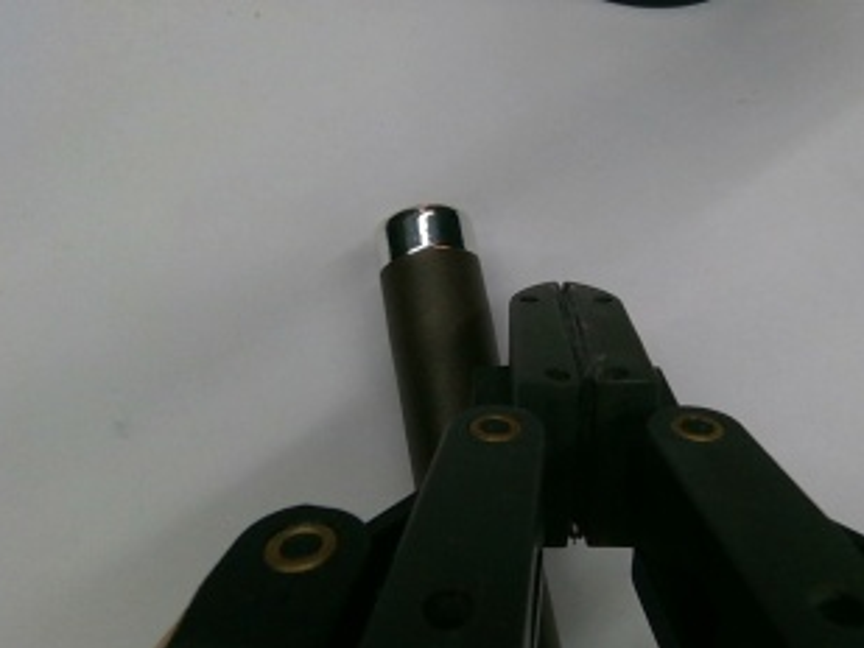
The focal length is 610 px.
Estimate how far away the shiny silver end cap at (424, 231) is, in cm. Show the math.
Real size ≈ 1.6 cm
Endpoints: (384, 237), (467, 225)
Size in pixels = √((467 − 384)² + (237 − 225)²) = 84 px
Depth = focal length × real size ÷ size in pixels = 610 × 1.6 ÷ 84 = 11.6 cm
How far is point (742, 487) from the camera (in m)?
0.06
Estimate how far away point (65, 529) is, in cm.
10.7
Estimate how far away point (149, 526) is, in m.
0.11
